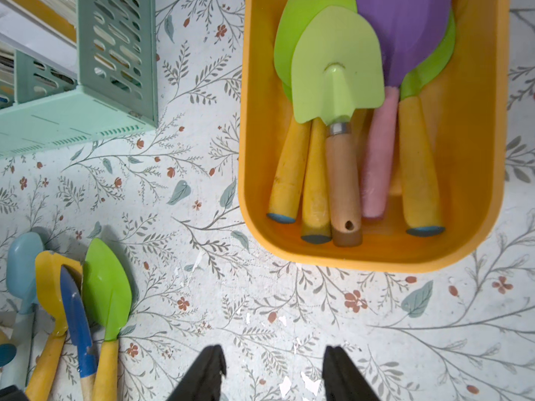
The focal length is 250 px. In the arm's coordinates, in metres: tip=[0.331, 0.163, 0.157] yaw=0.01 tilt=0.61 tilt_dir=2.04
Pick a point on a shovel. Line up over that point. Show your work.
Shovel: at (106, 284)
Where the gripper would land: (323, 284)
Gap right in the image ~ -0.252 m
Gap up in the image ~ -0.012 m
Image right, in the arm's axes = (cos(yaw), sin(yaw)) = (cos(0.01), sin(0.01)) = (1.000, 0.010)
Image up, in the arm's axes = (-sin(yaw), cos(yaw)) = (-0.010, 1.000)
Move = gap right * image right + gap up * image up = -0.252 * (1.000, 0.010) + (-0.012) * (-0.010, 1.000) = (-0.252, -0.015) m
Target = tip + move = (0.331, 0.163) + (-0.252, -0.015) = (0.079, 0.148) m
Distance to move = sqrt((-0.252)**2 + (-0.015)**2) = 0.252 m
Lined up before moving (within 0.02 m)? 0.252 >= 0.02, so no
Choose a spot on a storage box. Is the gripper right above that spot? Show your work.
Storage box: at (466, 97)
Where the gripper would land: (323, 284)
Gap right in the image ~ 0.104 m
Gap up in the image ~ 0.134 m
Image right, in the arm's axes = (cos(yaw), sin(yaw)) = (cos(0.01), sin(0.01)) = (1.000, 0.010)
Image up, in the arm's axes = (-sin(yaw), cos(yaw)) = (-0.010, 1.000)
Move = gap right * image right + gap up * image up = 0.104 * (1.000, 0.010) + 0.134 * (-0.010, 1.000) = (0.103, 0.135) m
Target = tip + move = (0.331, 0.163) + (0.103, 0.135) = (0.434, 0.298) m
Distance to move = sqrt(0.103**2 + 0.135**2) = 0.170 m
Lined up (within 0.02 m)? 0.170 >= 0.02, so no
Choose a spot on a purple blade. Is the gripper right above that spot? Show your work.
Purple blade: at (405, 16)
Where the gripper would land: (323, 284)
Gap right in the image ~ 0.068 m
Gap up in the image ~ 0.201 m
Image right, in the arm's axes = (cos(yaw), sin(yaw)) = (cos(0.01), sin(0.01)) = (1.000, 0.010)
Image up, in the arm's axes = (-sin(yaw), cos(yaw)) = (-0.010, 1.000)
Move = gap right * image right + gap up * image up = 0.068 * (1.000, 0.010) + 0.201 * (-0.010, 1.000) = (0.066, 0.202) m
Target = tip + move = (0.331, 0.163) + (0.066, 0.202) = (0.397, 0.365) m
Distance to move = sqrt(0.066**2 + 0.202**2) = 0.213 m
Lined up (within 0.02 m)? 0.213 >= 0.02, so no
